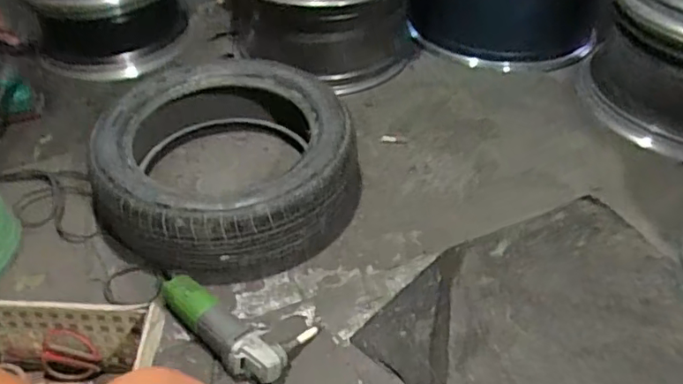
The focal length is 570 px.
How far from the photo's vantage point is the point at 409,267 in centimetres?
99.8

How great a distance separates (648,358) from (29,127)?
129.7 cm

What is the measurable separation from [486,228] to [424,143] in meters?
0.29

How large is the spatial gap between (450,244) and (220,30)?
3.438ft

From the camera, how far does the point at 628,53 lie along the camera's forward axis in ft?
4.33

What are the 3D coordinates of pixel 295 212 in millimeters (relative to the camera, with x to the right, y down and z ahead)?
(-78, 34, 938)

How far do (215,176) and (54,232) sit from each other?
34.5 centimetres

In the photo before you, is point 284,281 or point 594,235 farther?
point 594,235

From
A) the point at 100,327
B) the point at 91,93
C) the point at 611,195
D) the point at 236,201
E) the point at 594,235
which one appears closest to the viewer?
the point at 100,327

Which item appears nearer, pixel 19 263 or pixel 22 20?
pixel 19 263

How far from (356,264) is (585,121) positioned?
70.7 centimetres

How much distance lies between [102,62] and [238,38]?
38.7cm

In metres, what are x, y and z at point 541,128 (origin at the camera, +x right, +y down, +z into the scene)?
(0.439, -0.139, 1.346)

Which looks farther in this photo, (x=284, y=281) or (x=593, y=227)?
(x=593, y=227)

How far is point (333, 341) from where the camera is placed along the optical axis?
0.88 metres

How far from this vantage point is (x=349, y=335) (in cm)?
88.6

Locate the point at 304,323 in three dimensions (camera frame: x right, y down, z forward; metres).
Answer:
(-0.060, 0.213, 0.907)

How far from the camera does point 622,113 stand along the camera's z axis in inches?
54.42

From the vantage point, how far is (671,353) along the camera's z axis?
89.3 cm

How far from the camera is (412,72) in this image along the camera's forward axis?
150.0 cm

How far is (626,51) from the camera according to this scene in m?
1.32

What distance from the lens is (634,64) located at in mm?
1322

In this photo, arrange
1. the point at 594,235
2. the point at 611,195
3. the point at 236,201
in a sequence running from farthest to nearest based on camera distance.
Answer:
the point at 611,195 → the point at 594,235 → the point at 236,201
